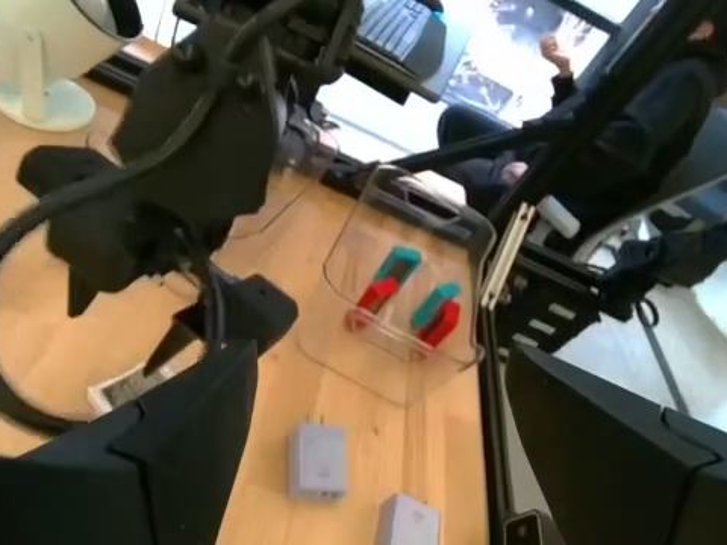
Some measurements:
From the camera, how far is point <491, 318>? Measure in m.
Roughly 0.670 m from the viewpoint.
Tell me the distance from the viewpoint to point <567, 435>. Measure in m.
0.085 m, roughly.
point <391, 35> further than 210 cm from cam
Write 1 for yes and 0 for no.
0
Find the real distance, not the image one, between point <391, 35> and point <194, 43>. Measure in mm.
Estimated: 918 mm.
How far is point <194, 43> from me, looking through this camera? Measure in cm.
That's 18.1 cm.
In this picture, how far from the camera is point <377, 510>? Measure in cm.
It's roughly 42.4 cm from the lens.
